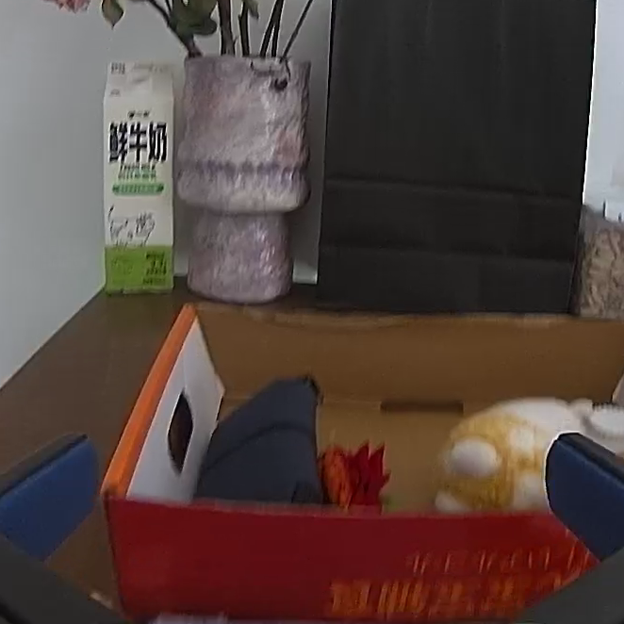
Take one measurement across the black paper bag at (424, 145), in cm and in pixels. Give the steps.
True size ≈ 24.8 cm
Edge pixels: (325, 140), (585, 154)
Size in pixels = √((585 - 325)² + (154 - 140)²) = 260 px
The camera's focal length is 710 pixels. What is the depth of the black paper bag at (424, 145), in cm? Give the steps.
Depth = focal length × true size / size in pixels = 710 × 24.8 / 260 = 67.7 cm
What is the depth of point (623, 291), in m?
0.683
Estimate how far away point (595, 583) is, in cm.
6.9
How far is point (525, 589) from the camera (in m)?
0.263
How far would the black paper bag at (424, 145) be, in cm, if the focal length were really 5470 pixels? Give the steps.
Depth = focal length × true size / size in pixels = 5470 × 24.8 / 260 = 521.8 cm
